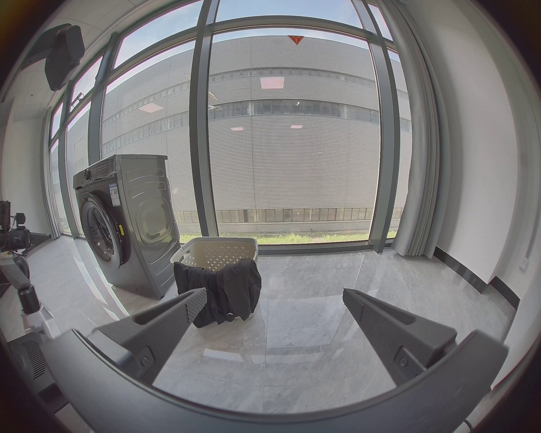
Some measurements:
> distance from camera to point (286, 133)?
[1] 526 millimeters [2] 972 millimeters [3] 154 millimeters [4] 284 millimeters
2
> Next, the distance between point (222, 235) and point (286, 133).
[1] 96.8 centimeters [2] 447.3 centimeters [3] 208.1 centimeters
1
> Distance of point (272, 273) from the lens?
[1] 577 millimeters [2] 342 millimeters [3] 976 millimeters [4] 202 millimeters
3
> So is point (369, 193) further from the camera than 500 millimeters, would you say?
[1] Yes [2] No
1
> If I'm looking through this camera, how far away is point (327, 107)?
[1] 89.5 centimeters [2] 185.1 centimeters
1
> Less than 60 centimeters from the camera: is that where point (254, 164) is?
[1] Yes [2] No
2
